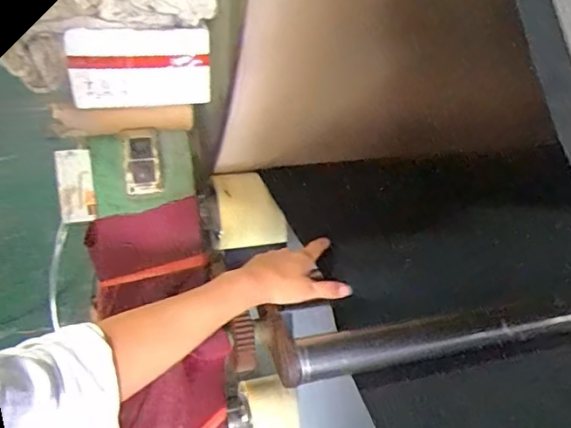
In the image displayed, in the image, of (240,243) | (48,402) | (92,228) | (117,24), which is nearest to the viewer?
(48,402)

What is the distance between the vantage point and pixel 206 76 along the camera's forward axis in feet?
2.030

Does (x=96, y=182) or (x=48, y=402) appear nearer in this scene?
(x=48, y=402)

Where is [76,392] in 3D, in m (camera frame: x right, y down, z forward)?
(-0.169, 0.144, 0.441)

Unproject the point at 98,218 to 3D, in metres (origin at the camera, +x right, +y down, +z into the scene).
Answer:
(-0.223, 0.006, 0.650)

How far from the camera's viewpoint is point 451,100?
34.68 inches

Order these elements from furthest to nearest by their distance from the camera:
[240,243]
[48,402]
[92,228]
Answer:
[240,243] > [92,228] > [48,402]

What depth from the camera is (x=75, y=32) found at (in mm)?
567

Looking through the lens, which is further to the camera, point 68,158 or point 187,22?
point 68,158

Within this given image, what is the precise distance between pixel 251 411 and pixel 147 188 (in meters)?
0.509

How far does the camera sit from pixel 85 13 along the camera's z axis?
56.8 cm

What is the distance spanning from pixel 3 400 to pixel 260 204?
578 millimetres

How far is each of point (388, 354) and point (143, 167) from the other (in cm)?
35.5

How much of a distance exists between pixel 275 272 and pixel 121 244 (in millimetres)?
193

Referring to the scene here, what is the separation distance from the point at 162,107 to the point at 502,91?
55.2cm

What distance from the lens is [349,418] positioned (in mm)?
975

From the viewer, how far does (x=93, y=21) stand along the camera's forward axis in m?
0.567

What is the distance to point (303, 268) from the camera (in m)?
0.631

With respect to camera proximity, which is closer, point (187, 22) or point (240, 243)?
point (187, 22)

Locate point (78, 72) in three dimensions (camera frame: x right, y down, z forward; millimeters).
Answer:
(-223, -152, 588)

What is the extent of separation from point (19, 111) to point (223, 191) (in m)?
0.359

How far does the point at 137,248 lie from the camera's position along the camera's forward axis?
26.31 inches

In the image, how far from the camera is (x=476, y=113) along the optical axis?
2.982 feet
